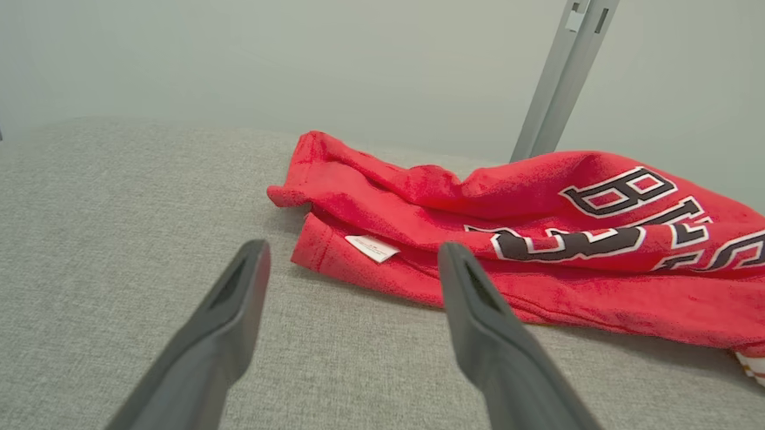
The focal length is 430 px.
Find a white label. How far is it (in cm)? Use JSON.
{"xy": [372, 247], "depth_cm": 25.1}
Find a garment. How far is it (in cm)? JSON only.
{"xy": [564, 245], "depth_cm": 23.9}
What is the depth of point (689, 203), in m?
0.26
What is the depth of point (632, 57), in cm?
64.2
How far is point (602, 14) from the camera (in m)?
0.61
